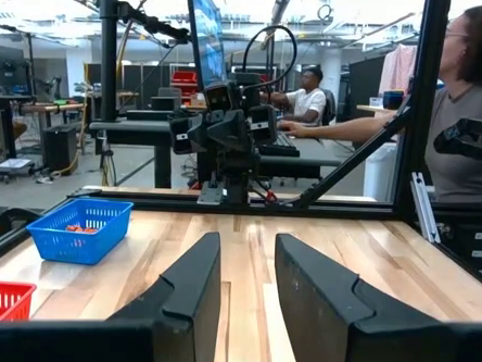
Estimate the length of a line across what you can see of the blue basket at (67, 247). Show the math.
Actual size: about 14.8 cm
Edge pixels: (27, 226), (123, 234)
Apparent size = sqrt((123 - 27)^2 + (234 - 226)^2) = 96 px
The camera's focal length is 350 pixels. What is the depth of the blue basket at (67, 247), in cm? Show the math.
Depth = focal length * actual size / apparent size = 350 * 14.8 / 96 = 54.0 cm
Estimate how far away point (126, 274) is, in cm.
50.5
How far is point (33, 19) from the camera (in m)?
4.658
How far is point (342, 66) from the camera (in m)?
4.752
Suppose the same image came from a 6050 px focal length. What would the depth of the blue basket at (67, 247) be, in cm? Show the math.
Depth = focal length * actual size / apparent size = 6050 * 14.8 / 96 = 932.7 cm
